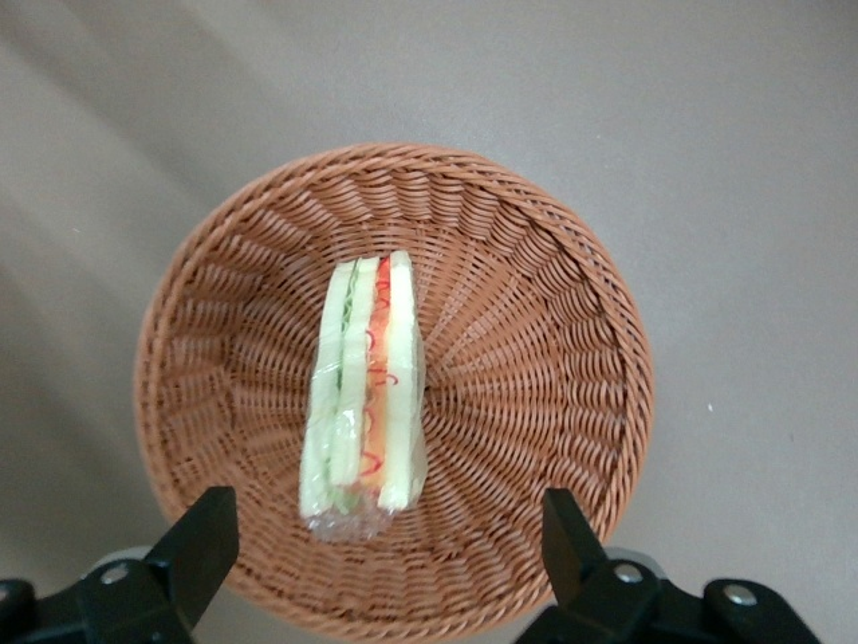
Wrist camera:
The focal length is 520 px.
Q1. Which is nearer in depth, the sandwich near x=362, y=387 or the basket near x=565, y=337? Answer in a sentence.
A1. The sandwich sits closer.

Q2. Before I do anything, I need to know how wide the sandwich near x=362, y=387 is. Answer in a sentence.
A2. That'd be about 5.6 centimeters.

